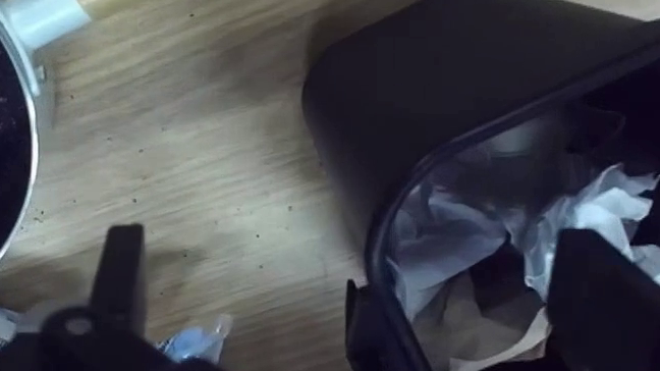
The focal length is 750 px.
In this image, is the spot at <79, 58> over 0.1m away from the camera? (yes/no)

Yes

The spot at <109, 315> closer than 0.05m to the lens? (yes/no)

No

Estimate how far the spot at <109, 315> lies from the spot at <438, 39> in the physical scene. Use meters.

0.189m

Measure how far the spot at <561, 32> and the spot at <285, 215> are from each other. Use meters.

0.194m

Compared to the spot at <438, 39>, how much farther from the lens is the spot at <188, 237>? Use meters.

0.106m

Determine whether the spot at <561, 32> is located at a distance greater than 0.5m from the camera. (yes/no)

No

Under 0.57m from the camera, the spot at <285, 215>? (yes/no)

Yes

